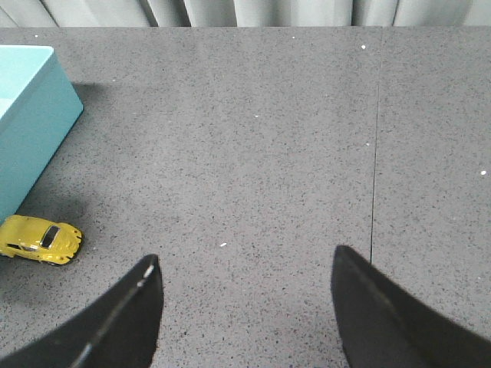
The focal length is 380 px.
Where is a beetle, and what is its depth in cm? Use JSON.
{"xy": [41, 240], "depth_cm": 40.6}
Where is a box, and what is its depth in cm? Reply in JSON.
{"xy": [31, 130], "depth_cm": 47.6}
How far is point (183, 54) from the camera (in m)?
0.62
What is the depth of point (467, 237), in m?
0.37
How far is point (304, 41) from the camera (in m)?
0.59
